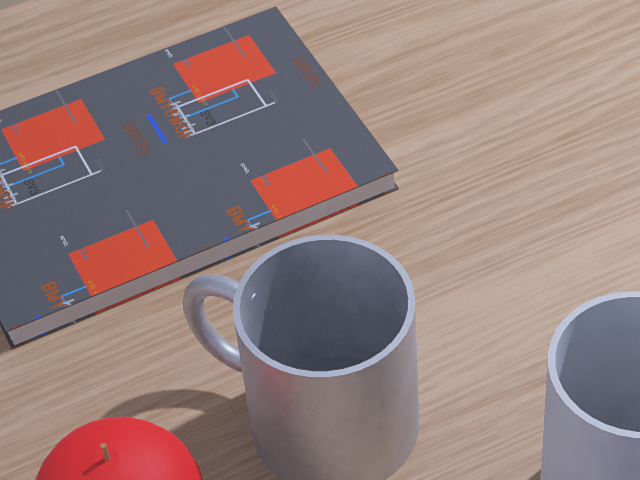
(1) Can you tell how far the mug at (321,329) is from the camera, in cm? Roughly is fine.
Solution: The camera is 83 cm from the mug at (321,329).
(2) Can you tell how far the book at (172,171) is from the camera, in cm? Roughly is fine.
Solution: The camera is 92 cm from the book at (172,171).
(3) Can you tell how far point (67,163) is from the camera, in cm? Roughly is fine.
Solution: The camera is 93 cm from point (67,163).
(4) Can you tell how far point (109,473) is from the camera, in cm? Roughly is fine.
Solution: The camera is 73 cm from point (109,473).
(5) Can you tell how far point (116,262) is from the camera, in cm? Roughly is fine.
Solution: The camera is 88 cm from point (116,262).
(6) Can you tell how far point (91,238) is from the camera, in cm? Roughly is fine.
Solution: The camera is 89 cm from point (91,238).
